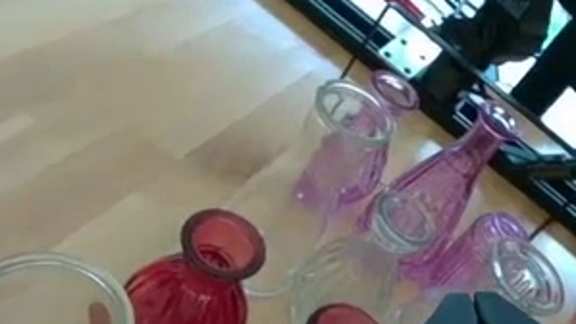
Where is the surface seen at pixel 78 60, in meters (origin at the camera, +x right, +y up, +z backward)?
(-0.164, 0.080, -0.547)

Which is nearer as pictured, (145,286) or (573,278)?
(145,286)

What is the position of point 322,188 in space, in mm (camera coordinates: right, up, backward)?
(27, -19, -464)

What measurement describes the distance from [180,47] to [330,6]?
0.241 m

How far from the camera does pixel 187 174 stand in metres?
0.510

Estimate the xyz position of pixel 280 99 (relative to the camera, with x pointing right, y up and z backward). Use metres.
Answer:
(-0.005, 0.060, -0.628)

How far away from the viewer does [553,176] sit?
2.290 feet

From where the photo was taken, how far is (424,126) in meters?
0.717

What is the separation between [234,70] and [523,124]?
407 millimetres

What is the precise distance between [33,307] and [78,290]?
0.53 inches

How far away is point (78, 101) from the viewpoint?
51.6cm

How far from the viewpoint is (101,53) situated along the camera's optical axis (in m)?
0.564

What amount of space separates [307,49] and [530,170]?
295 millimetres

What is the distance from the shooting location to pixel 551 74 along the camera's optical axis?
100.6 centimetres

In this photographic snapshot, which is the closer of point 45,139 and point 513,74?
point 45,139

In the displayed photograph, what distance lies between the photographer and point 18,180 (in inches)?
17.56

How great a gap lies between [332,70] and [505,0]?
20.3 centimetres

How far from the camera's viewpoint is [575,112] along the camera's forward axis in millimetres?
1010

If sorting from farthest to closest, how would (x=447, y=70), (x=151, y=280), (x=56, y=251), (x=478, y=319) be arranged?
(x=447, y=70), (x=56, y=251), (x=151, y=280), (x=478, y=319)

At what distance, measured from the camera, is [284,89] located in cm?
64.2

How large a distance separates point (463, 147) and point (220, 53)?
299mm

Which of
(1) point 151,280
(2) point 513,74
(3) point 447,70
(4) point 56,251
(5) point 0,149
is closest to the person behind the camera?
(1) point 151,280

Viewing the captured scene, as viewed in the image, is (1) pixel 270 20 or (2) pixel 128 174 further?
(1) pixel 270 20
